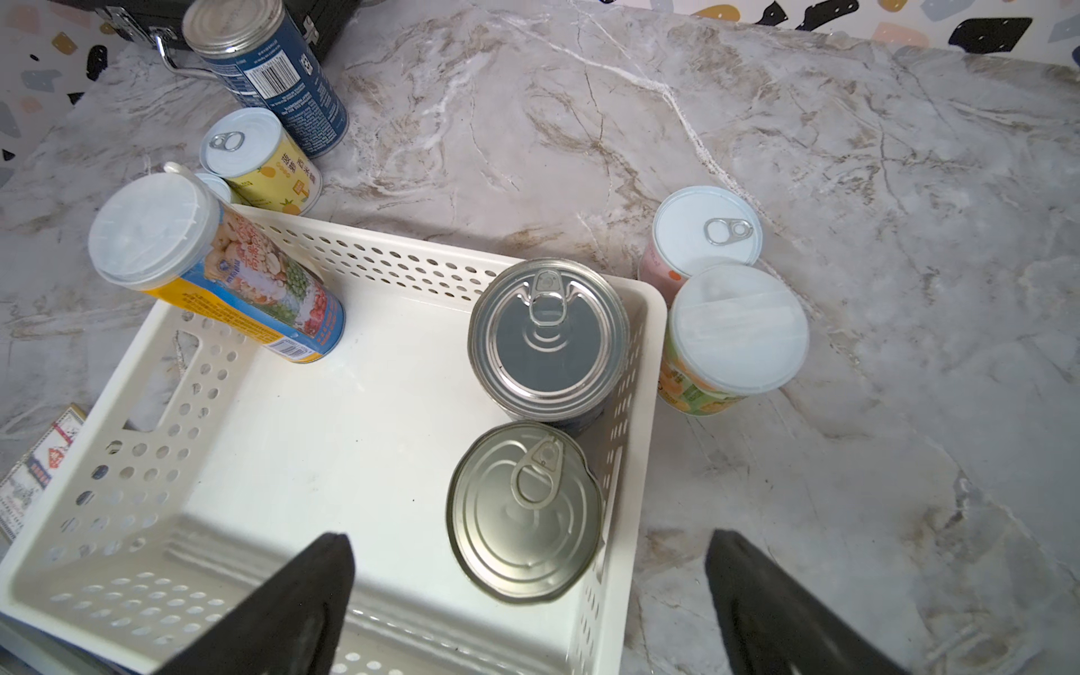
For the dark-looking tin at (523, 500), the width is 7 centimetres.
The physical width of the pale-lidded yellow can at (249, 151) comes out to 7 centimetres.
Measured from the camera, the white basket is 30 centimetres away.
In camera coordinates, the pale-lidded yellow can at (249, 151) has a depth of 33 centimetres.
